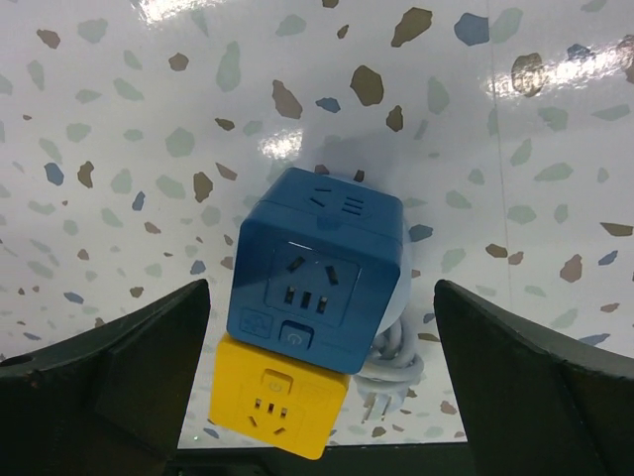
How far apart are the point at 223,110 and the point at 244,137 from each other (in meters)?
0.02

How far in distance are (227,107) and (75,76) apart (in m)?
0.08

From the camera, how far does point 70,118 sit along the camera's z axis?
0.21 metres

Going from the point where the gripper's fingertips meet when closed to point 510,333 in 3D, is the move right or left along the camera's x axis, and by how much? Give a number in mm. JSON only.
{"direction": "right", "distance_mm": 46}

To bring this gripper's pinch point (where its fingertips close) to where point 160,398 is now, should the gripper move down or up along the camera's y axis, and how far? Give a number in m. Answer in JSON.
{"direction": "down", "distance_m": 0.025}

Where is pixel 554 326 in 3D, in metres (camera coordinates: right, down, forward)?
(0.152, 0.055, 0.256)

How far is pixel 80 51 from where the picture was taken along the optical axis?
0.626 ft

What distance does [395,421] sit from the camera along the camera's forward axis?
348 mm

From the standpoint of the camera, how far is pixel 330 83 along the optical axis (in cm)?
18.5

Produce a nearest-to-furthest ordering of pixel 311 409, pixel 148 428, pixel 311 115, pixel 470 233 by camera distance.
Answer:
pixel 148 428
pixel 311 409
pixel 311 115
pixel 470 233

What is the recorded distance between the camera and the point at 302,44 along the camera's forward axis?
176 millimetres

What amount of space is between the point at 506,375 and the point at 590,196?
0.506 ft

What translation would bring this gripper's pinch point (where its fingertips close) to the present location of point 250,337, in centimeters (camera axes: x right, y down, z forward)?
(-2.9, 2.1, 1.1)

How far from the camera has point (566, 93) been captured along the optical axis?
17.3 centimetres

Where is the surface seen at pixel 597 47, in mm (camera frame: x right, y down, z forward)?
(114, -82, 161)

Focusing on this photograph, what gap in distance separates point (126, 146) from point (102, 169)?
0.083 ft

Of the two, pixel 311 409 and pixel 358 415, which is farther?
pixel 358 415

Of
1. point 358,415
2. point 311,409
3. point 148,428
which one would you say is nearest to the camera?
point 148,428

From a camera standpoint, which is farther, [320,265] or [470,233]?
[470,233]

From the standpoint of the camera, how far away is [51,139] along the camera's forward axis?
223mm

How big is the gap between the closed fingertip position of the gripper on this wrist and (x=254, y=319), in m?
0.03

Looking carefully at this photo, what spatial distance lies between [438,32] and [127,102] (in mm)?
158

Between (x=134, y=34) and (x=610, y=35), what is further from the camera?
(x=134, y=34)

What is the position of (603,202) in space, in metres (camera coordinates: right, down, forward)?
(0.145, -0.022, 0.201)

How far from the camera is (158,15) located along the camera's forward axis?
17.7 cm

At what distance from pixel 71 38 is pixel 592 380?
242 millimetres

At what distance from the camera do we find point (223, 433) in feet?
1.33
